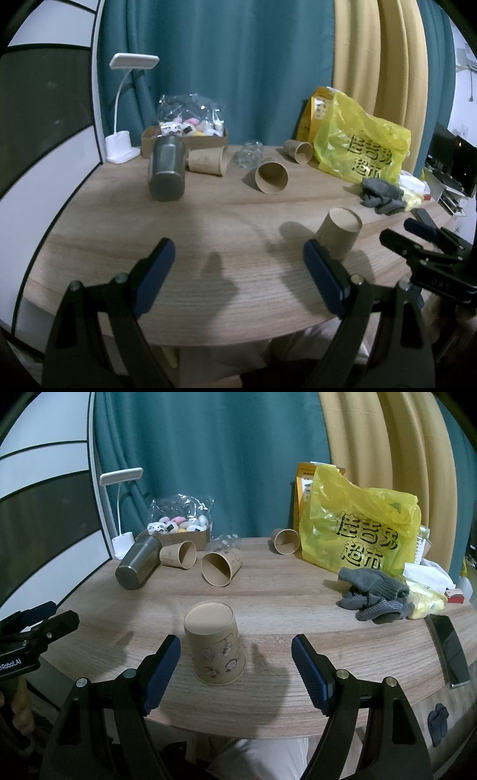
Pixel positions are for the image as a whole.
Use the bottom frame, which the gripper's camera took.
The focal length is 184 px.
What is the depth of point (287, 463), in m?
0.46
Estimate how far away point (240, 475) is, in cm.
53.0
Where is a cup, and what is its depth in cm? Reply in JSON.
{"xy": [216, 642], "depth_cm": 16.8}
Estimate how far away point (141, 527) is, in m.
0.62
